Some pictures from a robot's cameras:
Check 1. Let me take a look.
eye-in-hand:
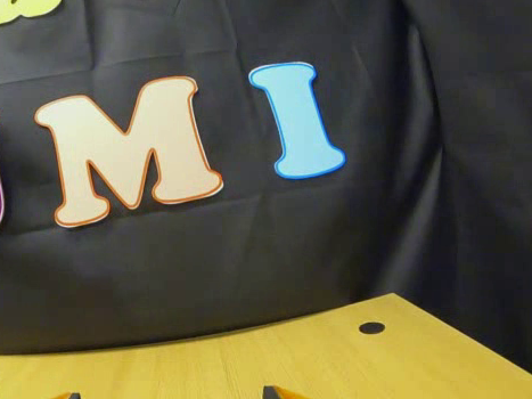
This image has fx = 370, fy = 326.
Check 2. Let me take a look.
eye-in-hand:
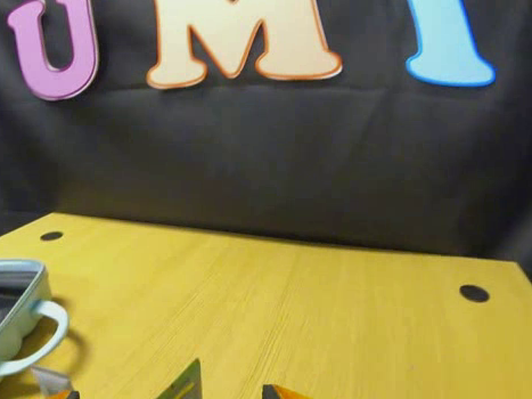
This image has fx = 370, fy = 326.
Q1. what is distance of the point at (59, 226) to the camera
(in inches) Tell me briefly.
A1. The depth is 30.4 in.

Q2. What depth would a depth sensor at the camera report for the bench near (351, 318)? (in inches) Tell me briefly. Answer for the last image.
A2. Roughly 19.3 in from the viewpoint.

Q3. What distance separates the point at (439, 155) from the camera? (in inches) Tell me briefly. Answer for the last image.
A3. The point at (439, 155) sits about 24.9 in away.

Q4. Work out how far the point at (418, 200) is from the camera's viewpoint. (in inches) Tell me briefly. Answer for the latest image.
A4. Somewhere near 26.3 in.

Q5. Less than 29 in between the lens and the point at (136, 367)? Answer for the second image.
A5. yes

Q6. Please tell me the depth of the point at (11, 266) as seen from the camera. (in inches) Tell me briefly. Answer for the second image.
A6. That's 17.7 in.

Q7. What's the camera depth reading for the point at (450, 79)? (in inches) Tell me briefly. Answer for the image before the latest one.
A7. Its depth is about 34.6 in.

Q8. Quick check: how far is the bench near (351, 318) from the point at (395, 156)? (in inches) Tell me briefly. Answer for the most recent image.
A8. My estimate is 13.4 in.

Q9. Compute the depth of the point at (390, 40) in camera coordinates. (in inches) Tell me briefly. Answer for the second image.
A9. 23.2 in or so.

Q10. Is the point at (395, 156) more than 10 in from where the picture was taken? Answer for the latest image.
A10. yes

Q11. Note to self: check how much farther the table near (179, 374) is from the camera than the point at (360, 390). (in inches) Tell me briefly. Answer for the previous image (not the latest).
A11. By about 3.2 in.

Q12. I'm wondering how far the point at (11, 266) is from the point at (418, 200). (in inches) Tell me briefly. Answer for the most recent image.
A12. About 28.6 in apart.

